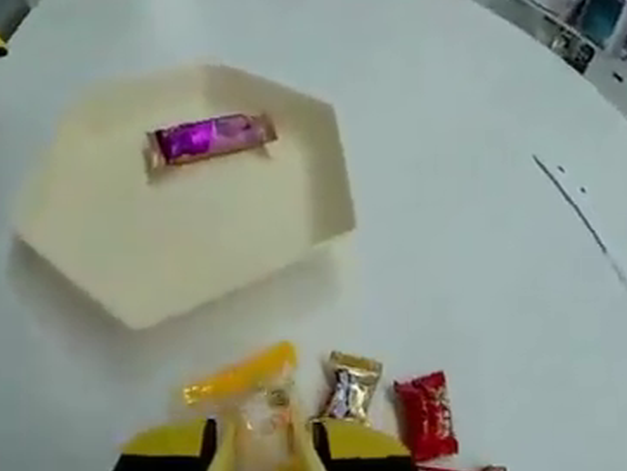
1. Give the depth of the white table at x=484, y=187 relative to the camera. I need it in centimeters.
28.0 cm.
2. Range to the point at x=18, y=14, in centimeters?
89.5 cm.
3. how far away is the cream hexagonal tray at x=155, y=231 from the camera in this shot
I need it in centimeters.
19.8 cm.
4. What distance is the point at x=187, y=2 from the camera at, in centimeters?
47.1 cm.
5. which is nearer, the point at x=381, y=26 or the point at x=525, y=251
The point at x=525, y=251.
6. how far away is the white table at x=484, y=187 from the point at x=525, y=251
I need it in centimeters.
6.5 cm.
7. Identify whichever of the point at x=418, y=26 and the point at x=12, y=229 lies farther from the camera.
The point at x=418, y=26.
